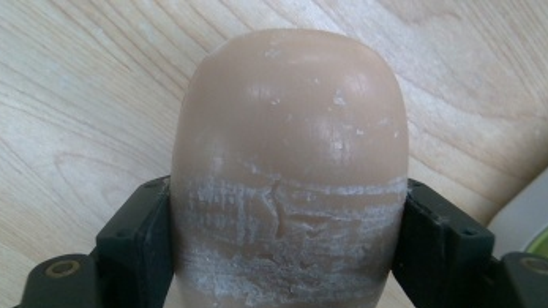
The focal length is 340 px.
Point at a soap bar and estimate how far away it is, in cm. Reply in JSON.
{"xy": [289, 179], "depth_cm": 6.6}
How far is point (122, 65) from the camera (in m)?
0.119
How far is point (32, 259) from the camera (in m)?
0.145
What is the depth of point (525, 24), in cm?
11.7
